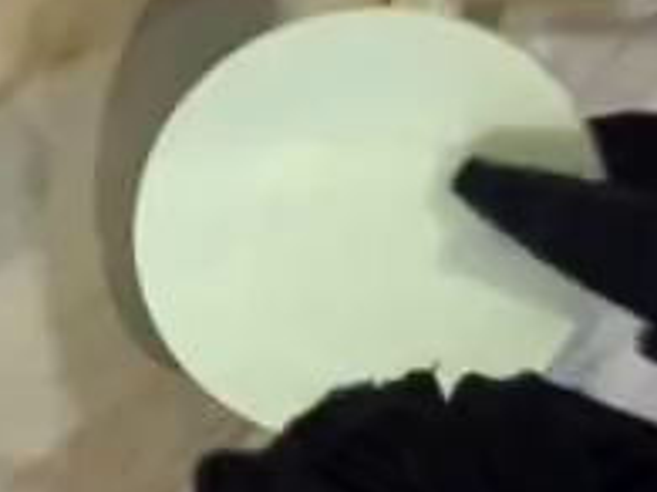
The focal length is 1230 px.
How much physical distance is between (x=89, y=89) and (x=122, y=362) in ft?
0.254

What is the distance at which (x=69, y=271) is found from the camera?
1.020 feet

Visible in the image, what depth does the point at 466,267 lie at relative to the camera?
303 mm

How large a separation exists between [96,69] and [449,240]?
3.80 inches

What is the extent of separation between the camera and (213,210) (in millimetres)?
290

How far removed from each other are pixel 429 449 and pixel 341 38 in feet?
0.439

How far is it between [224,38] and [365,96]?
67 millimetres

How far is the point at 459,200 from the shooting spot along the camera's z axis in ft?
0.975

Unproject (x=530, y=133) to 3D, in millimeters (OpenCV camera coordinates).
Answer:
(46, -26, 293)

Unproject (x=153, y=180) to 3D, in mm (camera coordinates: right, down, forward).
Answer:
(-41, -15, 286)

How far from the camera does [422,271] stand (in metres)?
0.302

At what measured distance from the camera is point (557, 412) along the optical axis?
17.8 cm

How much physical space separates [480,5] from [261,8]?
0.112 metres

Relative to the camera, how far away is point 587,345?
0.565 m

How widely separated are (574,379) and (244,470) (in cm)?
42.0

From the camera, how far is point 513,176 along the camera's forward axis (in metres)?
0.283

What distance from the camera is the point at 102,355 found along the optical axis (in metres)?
0.326

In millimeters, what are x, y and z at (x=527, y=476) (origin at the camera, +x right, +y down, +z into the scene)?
(26, 31, 168)
